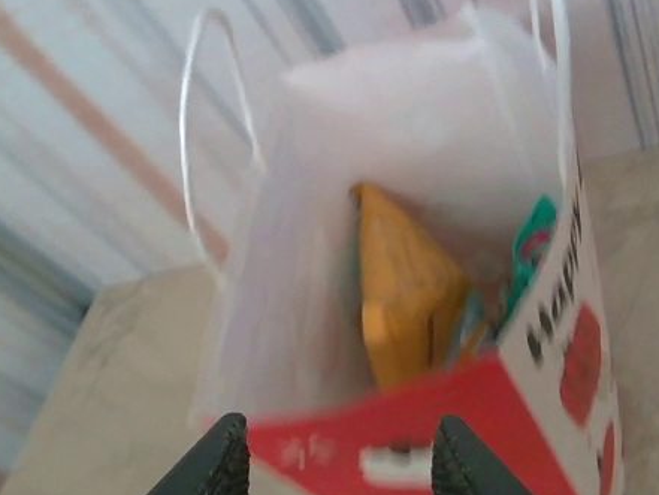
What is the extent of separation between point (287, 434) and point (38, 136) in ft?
1.82

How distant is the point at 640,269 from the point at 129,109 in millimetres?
482

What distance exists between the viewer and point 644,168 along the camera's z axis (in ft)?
1.63

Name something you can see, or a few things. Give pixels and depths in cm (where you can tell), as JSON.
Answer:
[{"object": "bag", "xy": [416, 147], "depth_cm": 36.3}, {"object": "orange-yellow packet", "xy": [404, 287], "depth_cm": 27.5}, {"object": "teal packet", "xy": [531, 250]}]

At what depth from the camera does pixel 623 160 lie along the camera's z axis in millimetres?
512

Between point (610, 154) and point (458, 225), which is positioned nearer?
point (458, 225)

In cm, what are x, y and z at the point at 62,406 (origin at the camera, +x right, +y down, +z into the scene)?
(-33.0, 19.6, 72.9)

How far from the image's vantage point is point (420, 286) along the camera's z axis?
0.928 ft

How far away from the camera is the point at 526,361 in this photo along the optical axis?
0.18 m

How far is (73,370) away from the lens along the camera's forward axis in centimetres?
76.5

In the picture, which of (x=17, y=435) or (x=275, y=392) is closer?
(x=275, y=392)

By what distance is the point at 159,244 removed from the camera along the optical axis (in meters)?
0.75

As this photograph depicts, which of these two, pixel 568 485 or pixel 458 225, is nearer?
pixel 568 485

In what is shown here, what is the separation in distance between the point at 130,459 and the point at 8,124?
0.38 metres

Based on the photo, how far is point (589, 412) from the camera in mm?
236

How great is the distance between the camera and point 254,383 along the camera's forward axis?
9.84 inches

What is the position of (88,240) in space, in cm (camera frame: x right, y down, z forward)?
(-31.4, -1.0, 77.0)

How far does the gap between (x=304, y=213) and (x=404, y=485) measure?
0.15m
